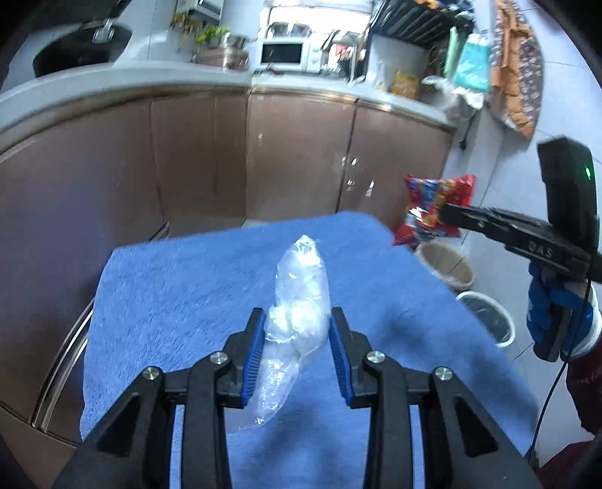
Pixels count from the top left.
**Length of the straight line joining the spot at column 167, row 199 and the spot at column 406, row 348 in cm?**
59.3 centimeters

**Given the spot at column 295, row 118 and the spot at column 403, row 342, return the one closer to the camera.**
the spot at column 403, row 342

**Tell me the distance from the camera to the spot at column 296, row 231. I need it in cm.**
45.1 centimeters

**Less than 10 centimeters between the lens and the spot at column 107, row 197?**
no

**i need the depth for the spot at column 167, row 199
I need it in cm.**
50.8 centimeters

